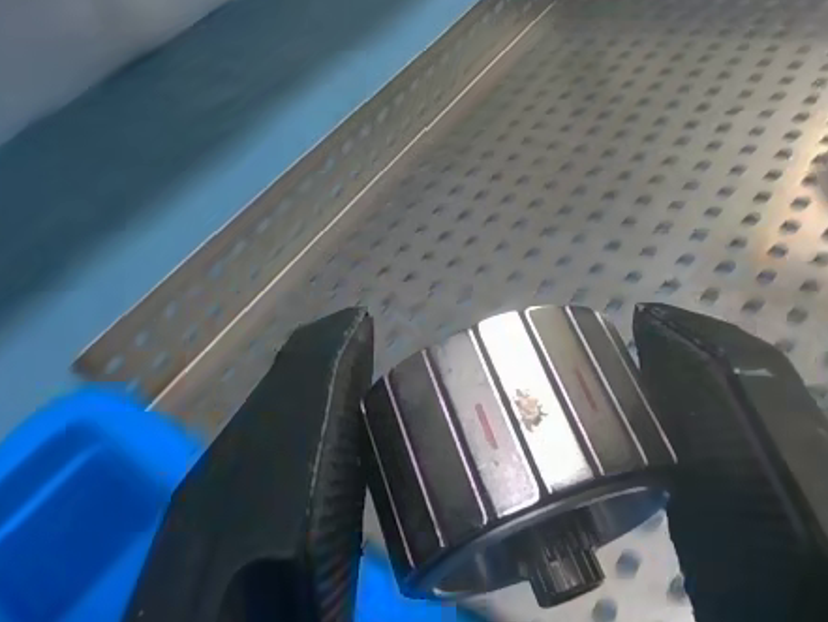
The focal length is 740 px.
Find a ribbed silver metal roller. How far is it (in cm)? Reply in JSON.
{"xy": [521, 450], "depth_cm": 8.2}
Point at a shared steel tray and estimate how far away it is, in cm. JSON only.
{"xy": [620, 138], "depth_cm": 35.3}
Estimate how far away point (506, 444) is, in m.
0.083
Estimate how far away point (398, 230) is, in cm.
34.6
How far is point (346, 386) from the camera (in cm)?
8.8
